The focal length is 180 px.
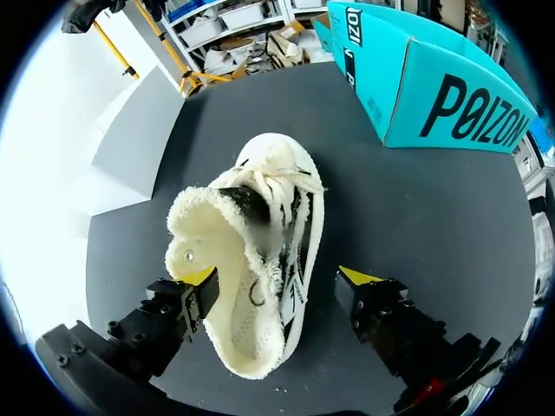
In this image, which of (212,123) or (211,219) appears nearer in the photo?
(211,219)

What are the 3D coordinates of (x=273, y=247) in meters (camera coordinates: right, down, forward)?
(-0.003, 0.024, 0.102)

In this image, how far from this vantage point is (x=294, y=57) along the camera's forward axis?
3.723ft

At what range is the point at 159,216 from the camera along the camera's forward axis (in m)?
0.259

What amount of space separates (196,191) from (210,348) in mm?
211

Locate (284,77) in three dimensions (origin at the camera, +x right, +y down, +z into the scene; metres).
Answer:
(0.012, -0.265, 0.311)

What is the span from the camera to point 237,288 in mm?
138

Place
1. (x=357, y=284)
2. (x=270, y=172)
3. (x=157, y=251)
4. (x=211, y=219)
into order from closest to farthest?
(x=357, y=284) < (x=211, y=219) < (x=270, y=172) < (x=157, y=251)

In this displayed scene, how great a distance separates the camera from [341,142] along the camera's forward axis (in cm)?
22.4

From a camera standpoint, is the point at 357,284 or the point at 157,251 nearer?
the point at 357,284

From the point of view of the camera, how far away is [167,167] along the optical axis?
0.967ft

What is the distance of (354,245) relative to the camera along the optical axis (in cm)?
17.8

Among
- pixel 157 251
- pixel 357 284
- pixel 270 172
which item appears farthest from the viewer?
pixel 157 251

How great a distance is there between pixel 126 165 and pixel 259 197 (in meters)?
0.269

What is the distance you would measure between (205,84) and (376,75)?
2.168m

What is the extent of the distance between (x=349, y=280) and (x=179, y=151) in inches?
13.46

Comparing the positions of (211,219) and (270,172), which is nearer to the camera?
(211,219)

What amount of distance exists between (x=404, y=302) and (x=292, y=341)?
114 mm

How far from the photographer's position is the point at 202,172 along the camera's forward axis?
0.264m

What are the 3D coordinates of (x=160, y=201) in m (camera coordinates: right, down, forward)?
(-0.203, -0.007, 0.269)

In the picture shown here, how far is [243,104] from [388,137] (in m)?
0.257

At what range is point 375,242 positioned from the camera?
0.173 m

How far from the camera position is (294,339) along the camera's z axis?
5.25 inches
